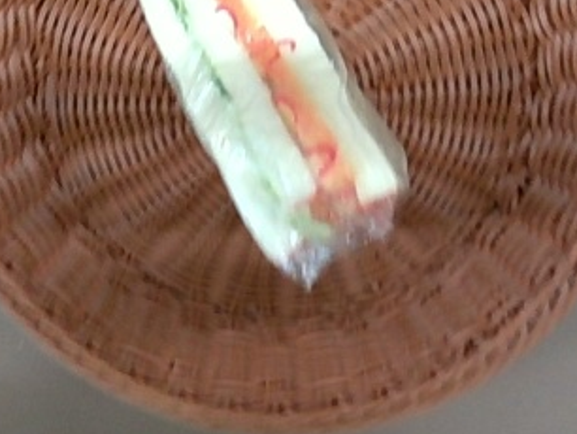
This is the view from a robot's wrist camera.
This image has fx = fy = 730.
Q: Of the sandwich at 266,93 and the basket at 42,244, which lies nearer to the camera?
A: the sandwich
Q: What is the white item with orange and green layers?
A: It looks like a sandwich wrapped in clear plastic.
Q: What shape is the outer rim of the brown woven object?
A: Its rim is curved, like a circle or an oval.
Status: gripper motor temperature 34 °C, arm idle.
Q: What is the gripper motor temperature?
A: 34 °C
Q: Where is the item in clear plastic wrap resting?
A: It is resting in the brown woven basket.
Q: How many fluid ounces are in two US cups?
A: There are 16 US fluid ounces in two US cups.
